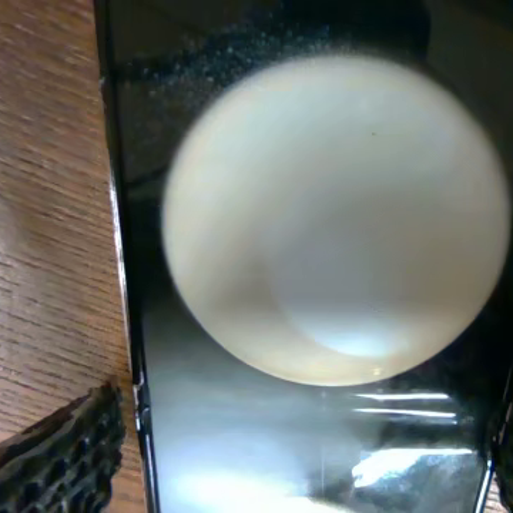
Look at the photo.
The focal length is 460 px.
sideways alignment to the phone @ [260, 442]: left: 1 centimeter
